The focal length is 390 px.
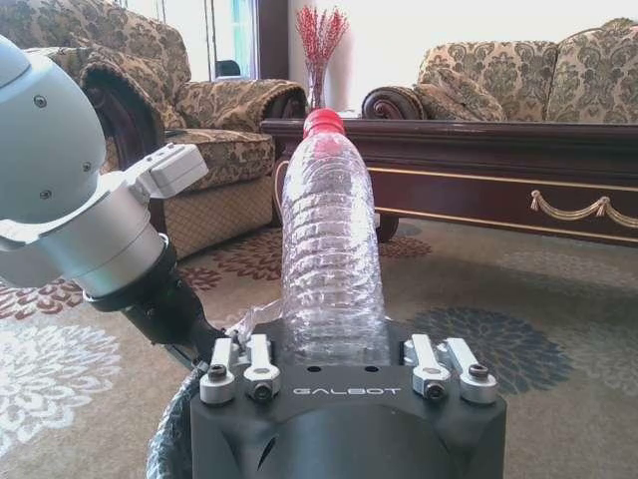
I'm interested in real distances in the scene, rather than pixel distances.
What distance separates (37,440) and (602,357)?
113.4cm

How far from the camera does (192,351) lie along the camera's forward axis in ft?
0.971

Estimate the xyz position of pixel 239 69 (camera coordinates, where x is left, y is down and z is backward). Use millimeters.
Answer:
(570, -1327, -2988)

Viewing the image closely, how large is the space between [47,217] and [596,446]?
82.5cm

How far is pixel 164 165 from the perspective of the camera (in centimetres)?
26.5

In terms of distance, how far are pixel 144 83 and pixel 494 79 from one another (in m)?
1.848

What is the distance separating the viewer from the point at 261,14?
9.009ft

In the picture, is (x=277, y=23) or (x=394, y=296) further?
(x=277, y=23)

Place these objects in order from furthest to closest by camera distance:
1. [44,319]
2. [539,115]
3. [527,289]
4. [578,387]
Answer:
[539,115] → [527,289] → [44,319] → [578,387]

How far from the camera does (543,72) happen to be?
211.1 centimetres

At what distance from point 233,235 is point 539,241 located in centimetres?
131.2

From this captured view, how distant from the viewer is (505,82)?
7.143 feet

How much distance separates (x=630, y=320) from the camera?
103.3 cm

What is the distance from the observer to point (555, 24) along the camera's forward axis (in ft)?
7.425

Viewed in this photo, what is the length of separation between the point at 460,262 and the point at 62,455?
128.6cm

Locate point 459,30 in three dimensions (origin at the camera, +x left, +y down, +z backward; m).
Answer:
(-0.940, -1.371, -2.507)

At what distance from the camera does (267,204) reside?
1719mm

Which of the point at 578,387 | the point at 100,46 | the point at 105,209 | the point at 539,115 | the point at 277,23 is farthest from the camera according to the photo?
the point at 277,23

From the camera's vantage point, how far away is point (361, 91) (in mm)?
2909

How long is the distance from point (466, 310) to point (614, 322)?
377mm

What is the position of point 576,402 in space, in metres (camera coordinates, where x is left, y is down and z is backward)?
(-0.499, 0.305, -0.734)

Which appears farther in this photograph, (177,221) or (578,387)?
(177,221)

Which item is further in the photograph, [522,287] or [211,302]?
[522,287]
